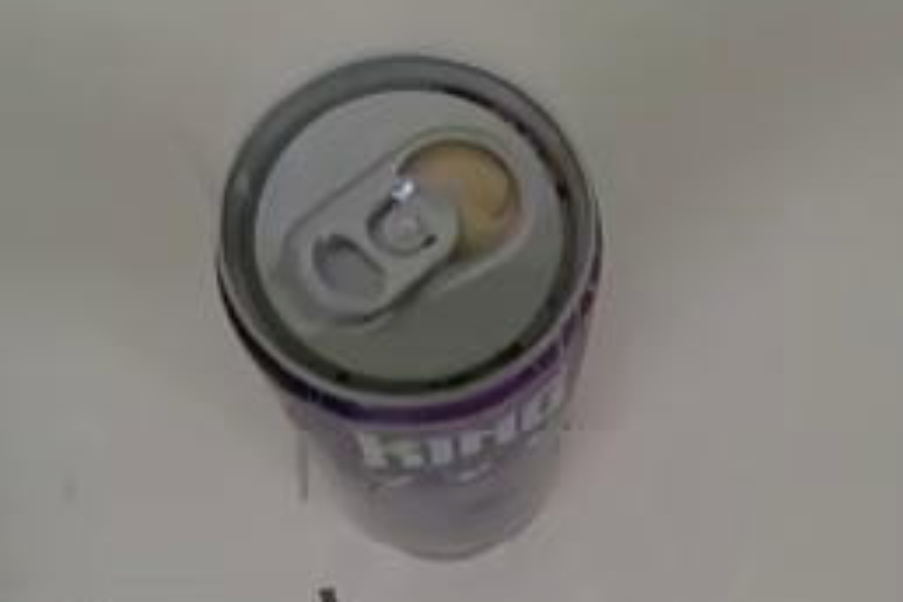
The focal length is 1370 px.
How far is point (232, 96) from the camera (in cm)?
36.2
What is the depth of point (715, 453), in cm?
34.3
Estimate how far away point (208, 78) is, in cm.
36.3
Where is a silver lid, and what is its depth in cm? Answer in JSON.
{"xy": [407, 236], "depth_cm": 19.4}
